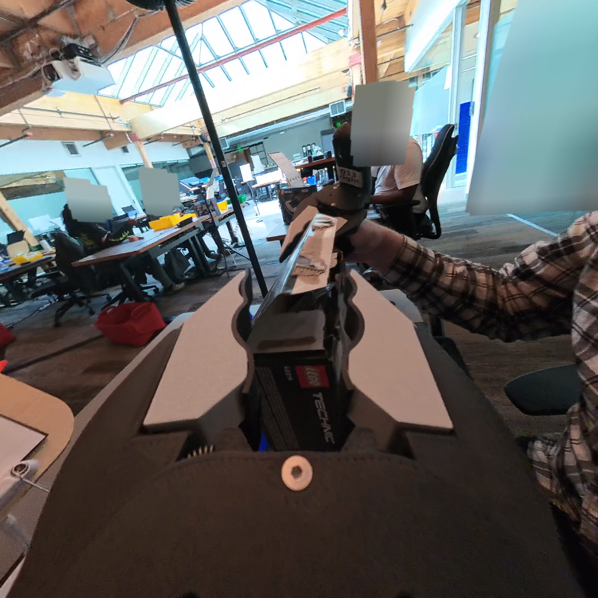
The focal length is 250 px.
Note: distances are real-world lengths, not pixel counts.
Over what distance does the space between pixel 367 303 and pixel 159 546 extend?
91 millimetres

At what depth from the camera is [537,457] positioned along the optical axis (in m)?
0.386

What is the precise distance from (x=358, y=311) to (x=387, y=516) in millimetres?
66

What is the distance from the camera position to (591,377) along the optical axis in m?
0.278

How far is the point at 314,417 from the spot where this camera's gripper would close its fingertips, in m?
0.111

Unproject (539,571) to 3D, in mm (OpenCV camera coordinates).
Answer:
(39, 44, 41)

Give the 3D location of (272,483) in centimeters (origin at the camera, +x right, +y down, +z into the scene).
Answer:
(-0.5, 3.5, 4.8)

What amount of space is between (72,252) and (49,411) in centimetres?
331.4

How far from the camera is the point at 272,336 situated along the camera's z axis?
17.5 centimetres

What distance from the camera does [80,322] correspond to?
3047mm

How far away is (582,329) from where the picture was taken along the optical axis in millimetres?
303

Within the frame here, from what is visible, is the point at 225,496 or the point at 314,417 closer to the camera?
the point at 225,496

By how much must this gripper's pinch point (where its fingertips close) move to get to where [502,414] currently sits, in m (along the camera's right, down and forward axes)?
(0.848, 0.495, 0.894)

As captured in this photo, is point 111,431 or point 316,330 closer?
point 111,431

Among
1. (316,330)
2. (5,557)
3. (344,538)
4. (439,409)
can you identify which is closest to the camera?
(344,538)

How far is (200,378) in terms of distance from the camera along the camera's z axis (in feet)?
0.239

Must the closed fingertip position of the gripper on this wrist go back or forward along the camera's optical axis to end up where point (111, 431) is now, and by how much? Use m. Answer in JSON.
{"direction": "back", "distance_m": 0.092}

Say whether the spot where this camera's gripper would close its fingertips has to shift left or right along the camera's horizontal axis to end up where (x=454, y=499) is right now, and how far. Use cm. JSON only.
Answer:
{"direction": "right", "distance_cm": 2.8}

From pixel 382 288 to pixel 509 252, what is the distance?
128.4 cm

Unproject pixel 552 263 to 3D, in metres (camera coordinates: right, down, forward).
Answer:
(0.377, -0.052, 0.373)

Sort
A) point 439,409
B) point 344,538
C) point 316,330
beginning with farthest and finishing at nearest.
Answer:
1. point 316,330
2. point 439,409
3. point 344,538

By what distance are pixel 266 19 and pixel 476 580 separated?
6.584m

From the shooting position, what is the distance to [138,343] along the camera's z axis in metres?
2.225

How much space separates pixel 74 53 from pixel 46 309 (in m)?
3.514

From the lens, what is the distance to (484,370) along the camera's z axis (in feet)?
4.058

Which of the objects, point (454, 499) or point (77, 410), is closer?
point (454, 499)

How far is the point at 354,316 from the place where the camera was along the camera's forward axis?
0.328ft
